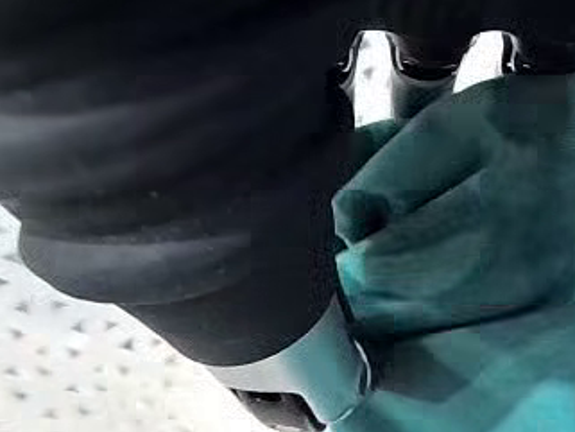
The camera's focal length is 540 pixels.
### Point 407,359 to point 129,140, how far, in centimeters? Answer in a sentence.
The distance of point 407,359 from point 129,140 is about 7.2 centimeters.

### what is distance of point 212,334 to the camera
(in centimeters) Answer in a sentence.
The camera sees point 212,334 at a depth of 6.8 centimeters.

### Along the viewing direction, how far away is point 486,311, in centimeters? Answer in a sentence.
Relative to the camera, point 486,311 sits at a depth of 10.0 centimeters.

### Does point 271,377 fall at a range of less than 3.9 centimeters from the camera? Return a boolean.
False

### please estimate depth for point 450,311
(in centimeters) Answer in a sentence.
The range from the camera to point 450,311 is 9.9 centimeters.

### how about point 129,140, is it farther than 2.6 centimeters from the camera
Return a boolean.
True

